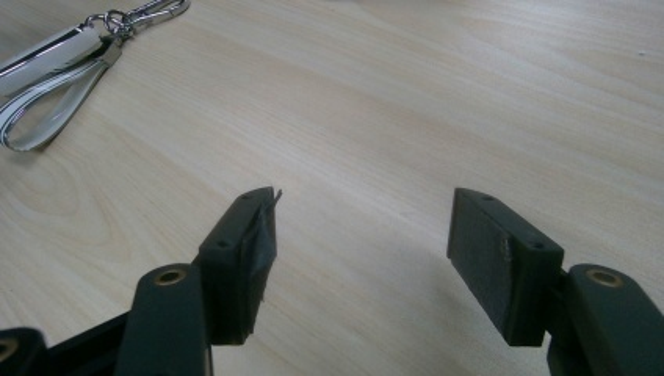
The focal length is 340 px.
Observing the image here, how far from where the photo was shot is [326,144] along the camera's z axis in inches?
6.39

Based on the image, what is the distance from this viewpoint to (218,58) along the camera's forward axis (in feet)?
0.663

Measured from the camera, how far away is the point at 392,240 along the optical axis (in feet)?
0.450

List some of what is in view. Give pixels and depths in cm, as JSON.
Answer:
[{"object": "fob", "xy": [43, 74], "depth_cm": 19.8}]

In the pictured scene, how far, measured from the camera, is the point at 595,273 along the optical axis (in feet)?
0.213

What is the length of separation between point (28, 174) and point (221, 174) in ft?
0.383

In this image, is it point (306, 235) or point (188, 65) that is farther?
point (188, 65)

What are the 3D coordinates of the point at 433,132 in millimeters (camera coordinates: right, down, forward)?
(46, -25, 156)

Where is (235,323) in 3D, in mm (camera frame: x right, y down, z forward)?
(-20, 28, 69)

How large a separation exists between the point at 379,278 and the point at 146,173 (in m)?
0.128

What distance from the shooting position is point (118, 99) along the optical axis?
202mm

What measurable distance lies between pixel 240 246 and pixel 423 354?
84 mm

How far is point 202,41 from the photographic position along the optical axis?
212mm

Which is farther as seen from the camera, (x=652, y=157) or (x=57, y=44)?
(x=57, y=44)

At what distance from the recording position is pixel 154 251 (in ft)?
0.501

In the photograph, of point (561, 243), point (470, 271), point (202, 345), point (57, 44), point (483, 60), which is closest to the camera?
point (202, 345)

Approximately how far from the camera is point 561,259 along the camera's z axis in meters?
0.067

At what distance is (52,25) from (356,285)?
0.293 metres
